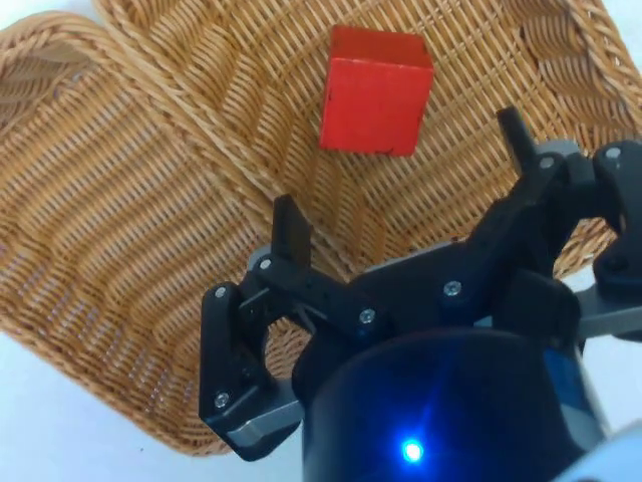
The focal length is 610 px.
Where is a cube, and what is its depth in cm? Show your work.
Position in the image: (374, 91)
Edges: (370, 153), (385, 32)
Span in the image = sqrt((385 - 370)**2 + (153 - 32)**2) = 122 px
Physical span ~ 6.5 cm
Distance = focal length * physical span / span in the image = 610 * 6.5 / 122 = 32.5 cm
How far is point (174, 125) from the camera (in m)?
0.323
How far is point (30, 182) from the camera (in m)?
0.399
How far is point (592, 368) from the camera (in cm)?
50.5
